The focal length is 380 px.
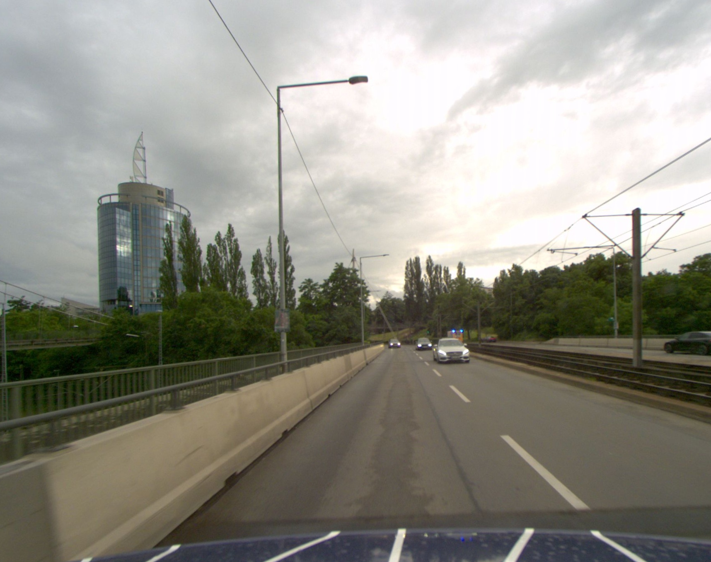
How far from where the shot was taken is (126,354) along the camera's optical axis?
188ft

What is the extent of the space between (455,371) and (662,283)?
45.7m

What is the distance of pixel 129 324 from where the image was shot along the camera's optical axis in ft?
190

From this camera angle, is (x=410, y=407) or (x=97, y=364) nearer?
(x=410, y=407)

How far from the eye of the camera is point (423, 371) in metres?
16.9

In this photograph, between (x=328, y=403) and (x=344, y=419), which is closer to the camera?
(x=344, y=419)

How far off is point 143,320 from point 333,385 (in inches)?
2213

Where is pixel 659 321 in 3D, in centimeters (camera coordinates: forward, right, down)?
(4429, 3970, 497)

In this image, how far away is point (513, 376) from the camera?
13.4 m

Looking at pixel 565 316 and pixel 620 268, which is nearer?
pixel 565 316

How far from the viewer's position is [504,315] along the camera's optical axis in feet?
237

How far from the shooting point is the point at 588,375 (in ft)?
44.5

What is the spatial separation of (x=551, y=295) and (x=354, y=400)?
2396 inches

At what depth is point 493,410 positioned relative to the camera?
25.2 feet

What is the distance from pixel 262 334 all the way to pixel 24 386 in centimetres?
4219

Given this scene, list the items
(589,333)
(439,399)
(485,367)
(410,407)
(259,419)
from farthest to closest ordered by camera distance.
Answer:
(589,333), (485,367), (439,399), (410,407), (259,419)

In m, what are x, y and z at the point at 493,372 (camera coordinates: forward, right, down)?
(15.33, 6.01, 3.90)

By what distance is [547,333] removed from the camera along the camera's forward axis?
6005 cm

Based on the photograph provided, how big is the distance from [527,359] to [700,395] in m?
21.6

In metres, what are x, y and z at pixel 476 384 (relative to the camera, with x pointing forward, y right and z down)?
(11.80, 4.07, 3.42)

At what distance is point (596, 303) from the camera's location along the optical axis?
1883 inches

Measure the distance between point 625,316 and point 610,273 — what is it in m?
26.8

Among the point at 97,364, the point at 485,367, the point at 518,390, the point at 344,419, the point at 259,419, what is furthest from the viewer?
the point at 97,364
